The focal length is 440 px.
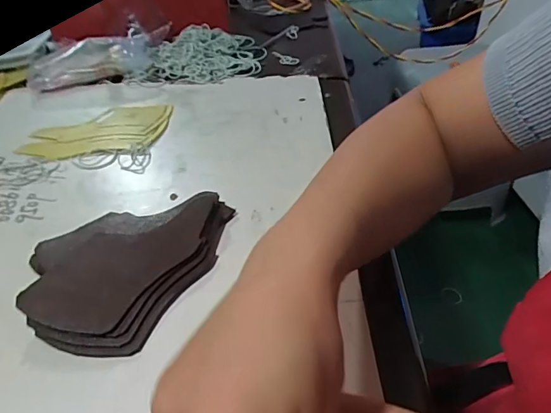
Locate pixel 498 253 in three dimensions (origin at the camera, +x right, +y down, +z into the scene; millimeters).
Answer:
(612, 129, 1210)

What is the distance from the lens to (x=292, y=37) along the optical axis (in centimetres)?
71.7

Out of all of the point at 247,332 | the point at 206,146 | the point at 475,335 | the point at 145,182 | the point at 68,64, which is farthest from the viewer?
the point at 475,335

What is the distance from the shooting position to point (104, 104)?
55.3cm

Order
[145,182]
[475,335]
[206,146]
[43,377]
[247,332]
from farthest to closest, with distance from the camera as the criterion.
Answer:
[475,335], [206,146], [145,182], [43,377], [247,332]

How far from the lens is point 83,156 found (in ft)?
1.50

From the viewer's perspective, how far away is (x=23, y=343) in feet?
0.93

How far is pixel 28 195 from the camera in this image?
0.41 meters

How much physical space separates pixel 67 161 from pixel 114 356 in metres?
0.25

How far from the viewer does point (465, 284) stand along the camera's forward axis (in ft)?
4.00

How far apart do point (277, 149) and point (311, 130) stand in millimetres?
46

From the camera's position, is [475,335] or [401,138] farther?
[475,335]

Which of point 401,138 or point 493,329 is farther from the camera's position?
point 493,329

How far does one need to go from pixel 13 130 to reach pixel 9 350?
307 millimetres

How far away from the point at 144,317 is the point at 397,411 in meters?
0.17

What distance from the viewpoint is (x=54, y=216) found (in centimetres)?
38.8

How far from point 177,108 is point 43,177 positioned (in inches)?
6.65

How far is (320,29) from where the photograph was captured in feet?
2.44

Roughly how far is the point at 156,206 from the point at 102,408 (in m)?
0.18

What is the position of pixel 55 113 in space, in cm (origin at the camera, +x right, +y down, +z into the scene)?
(-27.4, -11.6, 54.9)

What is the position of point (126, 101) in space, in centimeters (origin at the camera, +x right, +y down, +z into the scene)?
(-18.9, -13.4, 56.2)

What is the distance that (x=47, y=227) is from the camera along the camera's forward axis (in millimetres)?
382
